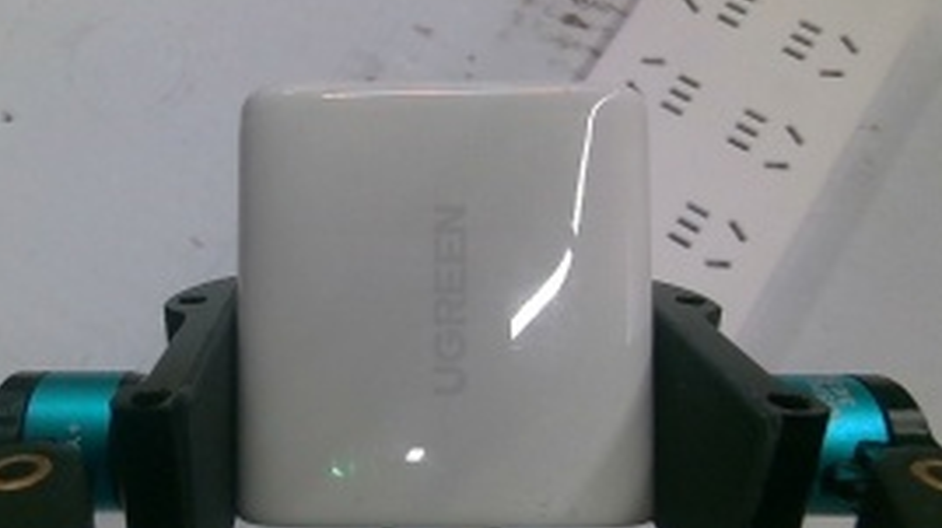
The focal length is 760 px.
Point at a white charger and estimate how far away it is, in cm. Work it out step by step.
Position in the image: (449, 284)
Edges: (444, 89), (444, 526)
Apparent size = 526 - 89 = 437 px
Real size ~ 5.4 cm
Distance from the camera = focal length * real size / apparent size = 760 * 5.4 / 437 = 9.4 cm
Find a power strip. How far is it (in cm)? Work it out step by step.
Position in the image: (758, 40)
Edges: (635, 11), (849, 136)
Apparent size = sqrt((849 - 635)**2 + (136 - 11)**2) = 248 px
Real size ~ 8.5 cm
Distance from the camera = focal length * real size / apparent size = 760 * 8.5 / 248 = 26.0 cm
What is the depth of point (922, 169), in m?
0.278
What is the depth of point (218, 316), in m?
0.097
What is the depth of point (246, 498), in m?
0.096
